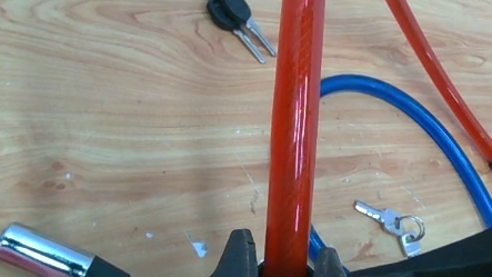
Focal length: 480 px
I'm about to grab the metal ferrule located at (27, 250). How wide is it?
0.017 m
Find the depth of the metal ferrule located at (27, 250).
0.210 m
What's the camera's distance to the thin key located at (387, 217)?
0.343 m
